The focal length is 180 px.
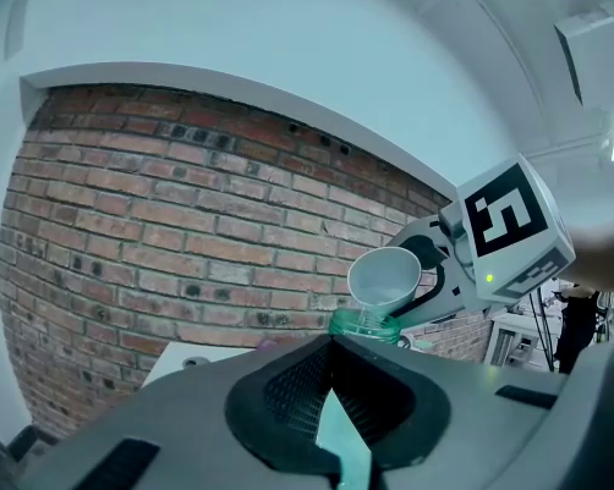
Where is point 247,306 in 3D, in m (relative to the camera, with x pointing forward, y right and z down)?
(0.490, -0.164, 0.166)

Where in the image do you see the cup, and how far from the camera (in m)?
(383, 277), 0.209 m

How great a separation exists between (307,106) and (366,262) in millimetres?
454

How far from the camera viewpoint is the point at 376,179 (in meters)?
0.644

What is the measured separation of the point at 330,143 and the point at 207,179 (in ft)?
1.325

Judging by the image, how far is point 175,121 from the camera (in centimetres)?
42.9

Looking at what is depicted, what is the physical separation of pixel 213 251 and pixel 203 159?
25.2 centimetres

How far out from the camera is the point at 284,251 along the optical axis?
527 millimetres

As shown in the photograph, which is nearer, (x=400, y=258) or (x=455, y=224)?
(x=455, y=224)

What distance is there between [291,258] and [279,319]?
0.181m

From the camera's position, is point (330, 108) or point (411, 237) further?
point (330, 108)

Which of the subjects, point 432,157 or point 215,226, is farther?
point 432,157

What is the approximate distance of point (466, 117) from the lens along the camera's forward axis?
2.373 feet

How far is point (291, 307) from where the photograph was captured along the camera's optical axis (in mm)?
529

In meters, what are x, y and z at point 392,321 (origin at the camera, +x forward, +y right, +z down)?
(0.151, 0.077, 0.071)

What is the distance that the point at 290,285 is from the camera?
0.530 metres

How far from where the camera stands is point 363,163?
627mm

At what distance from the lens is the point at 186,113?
437mm
